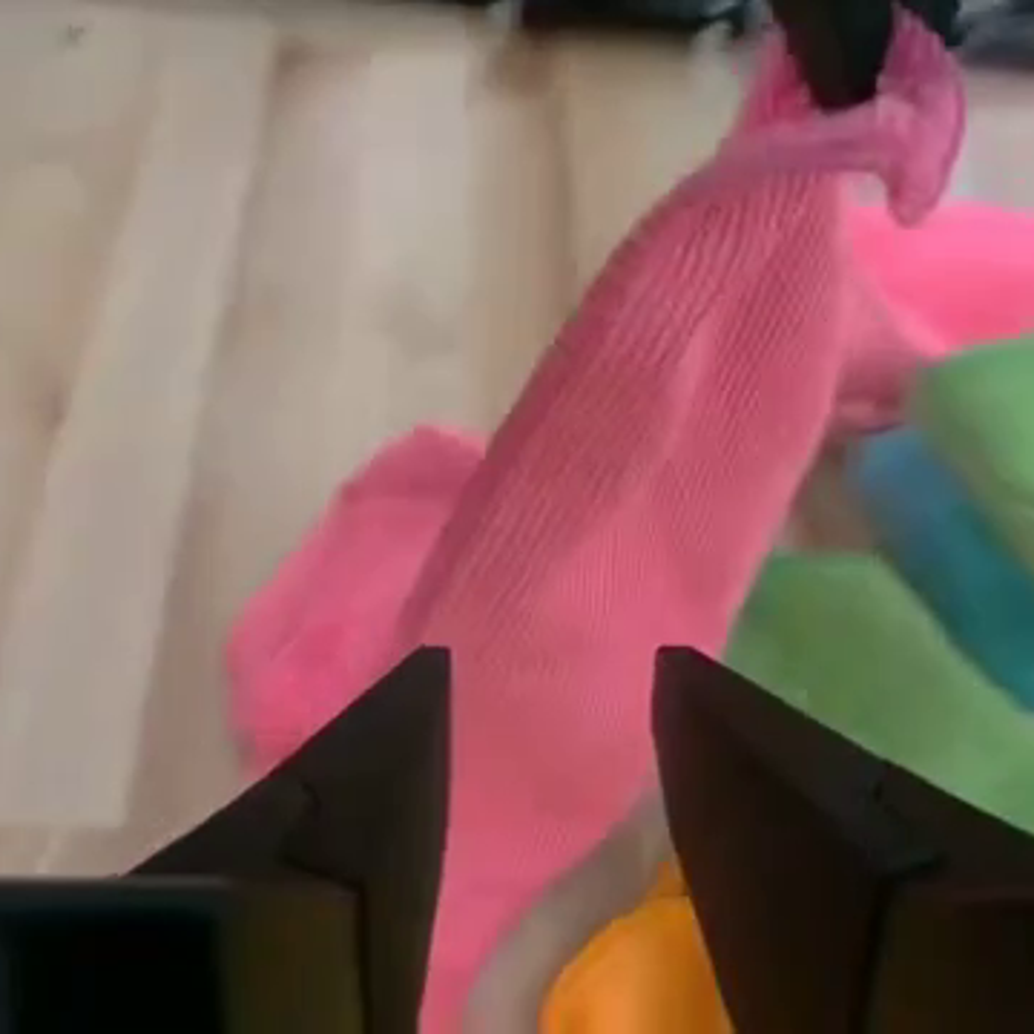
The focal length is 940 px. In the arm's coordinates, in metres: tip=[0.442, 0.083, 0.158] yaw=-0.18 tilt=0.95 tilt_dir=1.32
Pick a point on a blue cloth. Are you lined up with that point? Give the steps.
Blue cloth: at (992, 604)
Spot straight below the gripper: (453, 937)
Error right in the picture ~ 0.158 m
Error up in the picture ~ 0.089 m
Picture right, in the arm's axes = (cos(yaw), sin(yaw)) = (cos(-0.18), sin(-0.18)) = (0.984, -0.179)
Picture up, in the arm's axes = (-sin(yaw), cos(yaw)) = (0.179, 0.984)
Move = error right * picture right + error up * picture up = 0.158 * (0.984, -0.179) + 0.089 * (0.179, 0.984) = (0.171, 0.059) m
New position = tip + move = (0.442, 0.083) + (0.171, 0.059) = (0.613, 0.142) m
Distance to move = sqrt(0.171**2 + 0.059**2) = 0.181 m
Lined up (within 0.02 m)? 0.181 >= 0.02, so no
